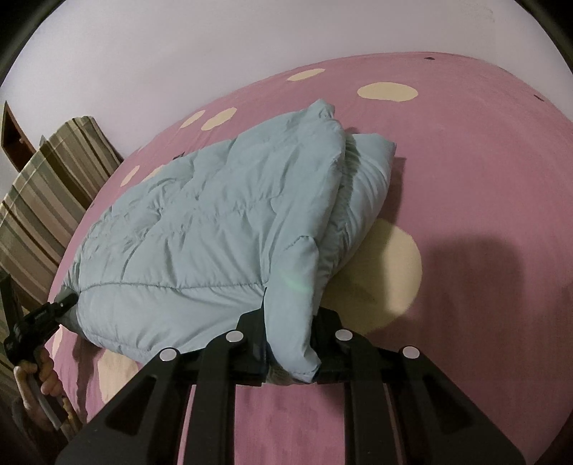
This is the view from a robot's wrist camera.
how far away is the point at (207, 273) from the camera in this shot
1: 41 mm
2: 263 mm
3: 142 mm
4: 76 mm
Answer:
3
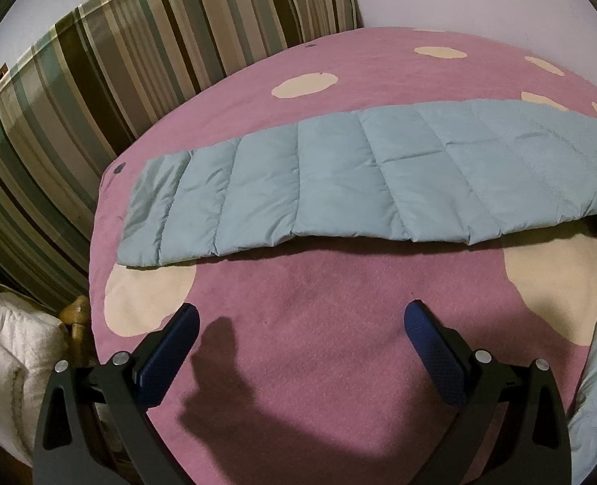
how far away is the point at (479, 121) from the camera in this shot
1: 100 mm
2: 291 mm
3: 204 mm
4: 143 mm
Answer:
4
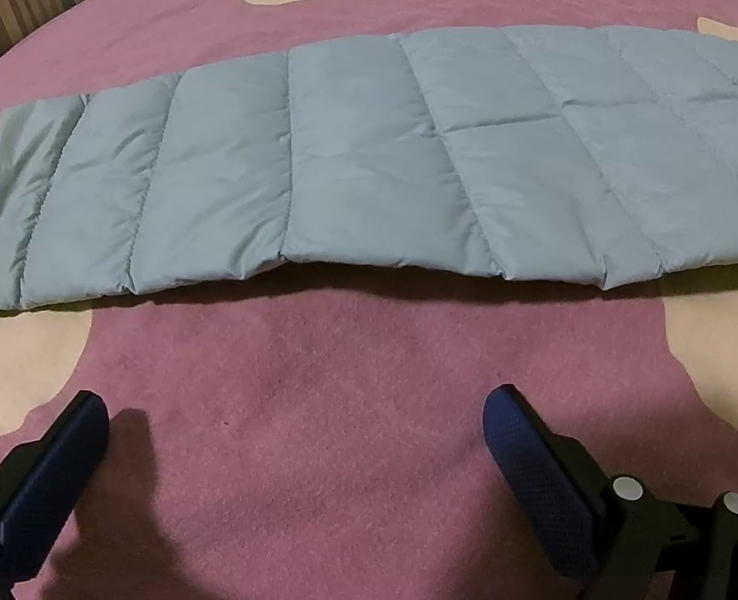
how far away is the point at (463, 45) from the camera in this shot
1: 103 mm
2: 179 mm
Answer:
2
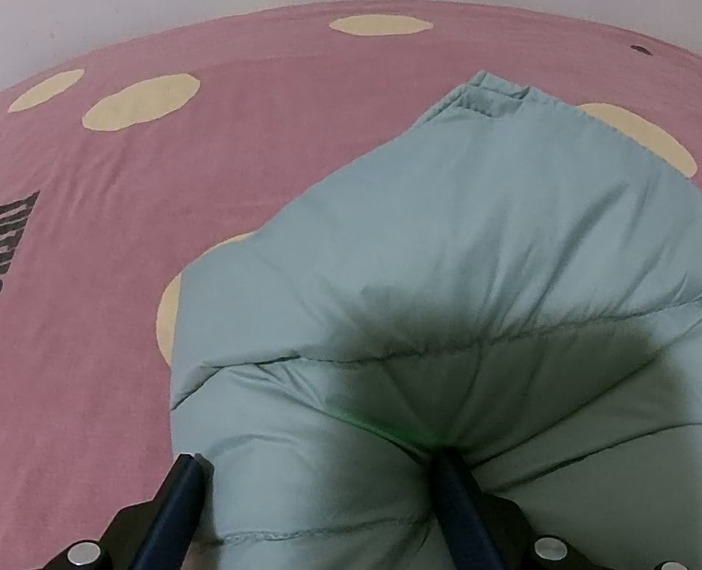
how far away is the point at (589, 74) from the camera in this shot
1: 1405 mm
2: 367 mm
3: 719 mm
Answer:
2
